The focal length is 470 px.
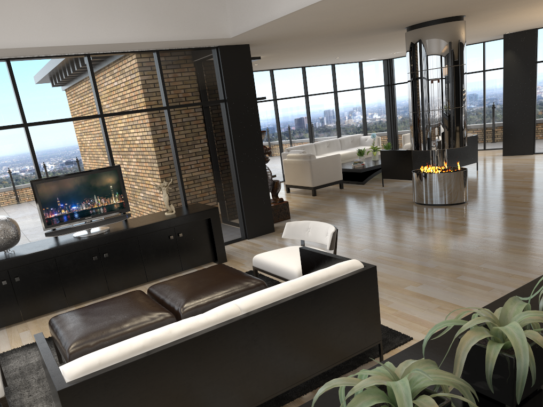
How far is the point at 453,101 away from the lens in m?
7.16

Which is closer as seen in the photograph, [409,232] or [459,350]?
[459,350]

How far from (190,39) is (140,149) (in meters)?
1.50

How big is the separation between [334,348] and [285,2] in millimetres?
3621

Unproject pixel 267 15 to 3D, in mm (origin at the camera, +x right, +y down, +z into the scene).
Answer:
(-46, -2034, 5340)

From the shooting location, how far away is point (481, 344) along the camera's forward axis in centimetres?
114

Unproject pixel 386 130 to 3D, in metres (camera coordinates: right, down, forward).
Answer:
(3.40, -2.13, 14.19)

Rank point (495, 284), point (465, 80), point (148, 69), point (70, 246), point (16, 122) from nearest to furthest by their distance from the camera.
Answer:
point (495, 284) < point (70, 246) < point (16, 122) < point (148, 69) < point (465, 80)

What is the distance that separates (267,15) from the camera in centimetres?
533

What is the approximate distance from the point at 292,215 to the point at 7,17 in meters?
5.01

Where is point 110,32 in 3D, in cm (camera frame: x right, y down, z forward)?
(-173, -183, 528)

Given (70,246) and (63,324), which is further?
(70,246)

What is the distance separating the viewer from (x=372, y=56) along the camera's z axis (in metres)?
12.1

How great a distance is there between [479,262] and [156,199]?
160 inches

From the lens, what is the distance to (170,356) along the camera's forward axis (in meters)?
2.36

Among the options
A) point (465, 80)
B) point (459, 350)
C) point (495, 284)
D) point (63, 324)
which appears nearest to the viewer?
point (459, 350)

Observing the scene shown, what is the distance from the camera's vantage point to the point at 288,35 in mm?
6533

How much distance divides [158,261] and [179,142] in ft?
5.63

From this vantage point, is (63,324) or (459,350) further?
(63,324)

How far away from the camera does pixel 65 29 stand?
5.03 meters

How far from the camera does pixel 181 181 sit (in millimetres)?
6492

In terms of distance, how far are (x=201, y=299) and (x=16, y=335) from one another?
7.45 ft

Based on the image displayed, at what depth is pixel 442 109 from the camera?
284 inches
